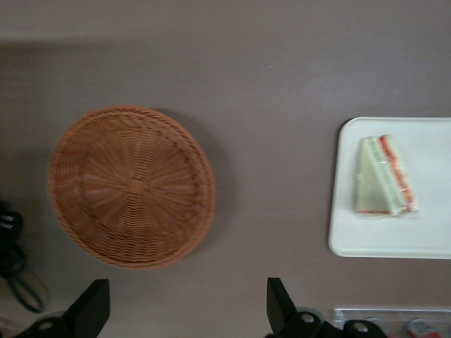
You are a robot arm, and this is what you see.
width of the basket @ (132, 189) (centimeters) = 29
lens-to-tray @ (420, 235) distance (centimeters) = 52
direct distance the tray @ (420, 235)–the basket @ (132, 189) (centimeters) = 55
